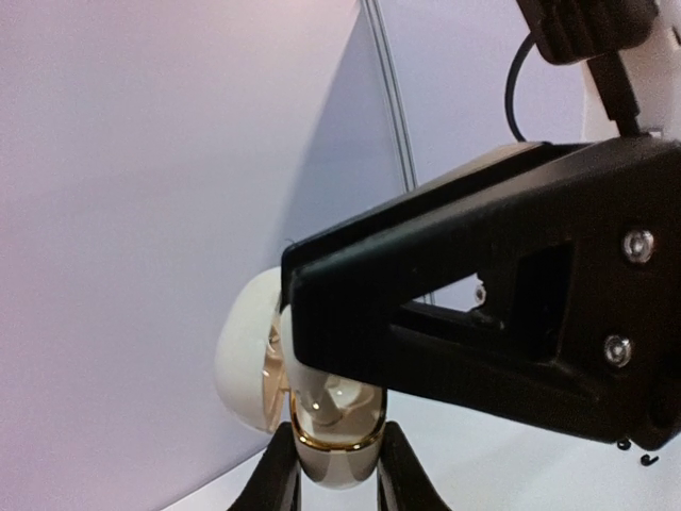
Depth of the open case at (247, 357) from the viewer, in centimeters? 7.3 centimeters.
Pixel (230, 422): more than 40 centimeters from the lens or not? Yep.
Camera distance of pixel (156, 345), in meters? 0.474 meters.
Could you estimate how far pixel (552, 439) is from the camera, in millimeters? 450 millimeters.
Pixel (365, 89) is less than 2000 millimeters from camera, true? Yep.
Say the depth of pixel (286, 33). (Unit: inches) 24.9 inches.
